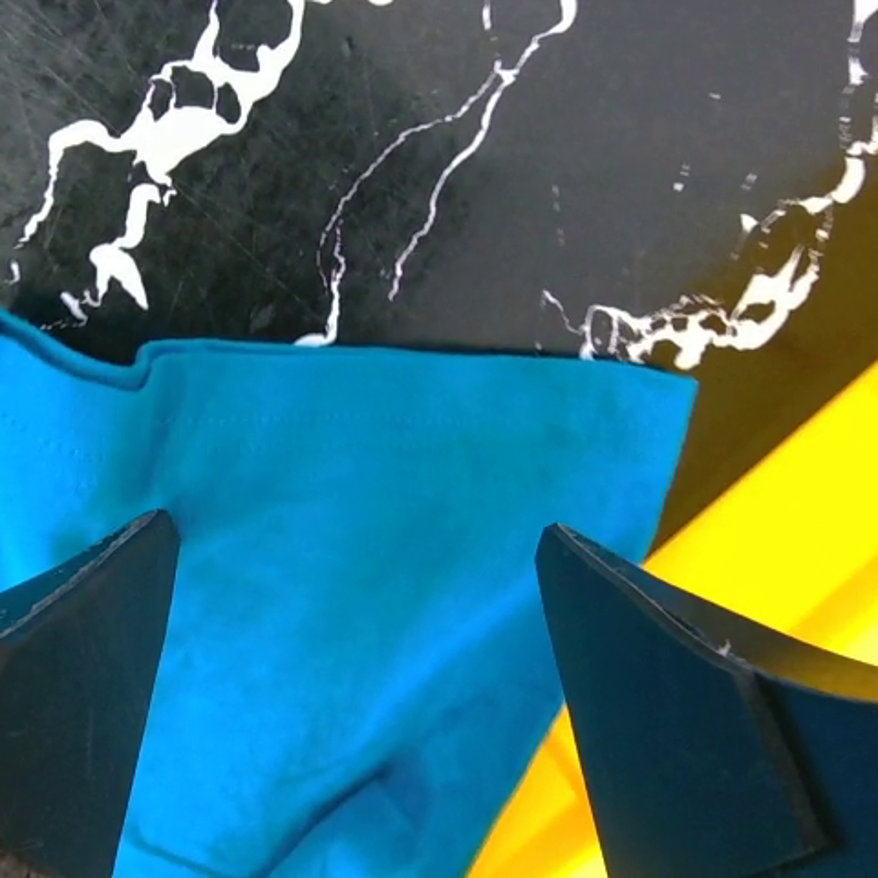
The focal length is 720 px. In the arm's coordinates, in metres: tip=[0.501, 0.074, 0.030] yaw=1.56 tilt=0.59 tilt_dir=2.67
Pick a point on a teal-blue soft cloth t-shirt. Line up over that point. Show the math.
Teal-blue soft cloth t-shirt: at (357, 699)
Going straight down, the gripper lands at: (331, 511)
Gap right in the picture ~ 0.005 m
Gap up in the picture ~ -0.052 m
Picture right, in the arm's axes = (cos(yaw), sin(yaw)) = (cos(1.56), sin(1.56)) = (0.011, 1.000)
Picture up, in the arm's axes = (-sin(yaw), cos(yaw)) = (-1.000, 0.011)
Move = gap right * picture right + gap up * picture up = 0.005 * (0.011, 1.000) + (-0.052) * (-1.000, 0.011) = (0.052, 0.004) m
Target = tip + move = (0.501, 0.074) + (0.052, 0.004) = (0.553, 0.078) m
Distance to move = sqrt(0.052**2 + 0.004**2) = 0.052 m
Lined up already (within 0.02 m)? 0.052 >= 0.02, so no
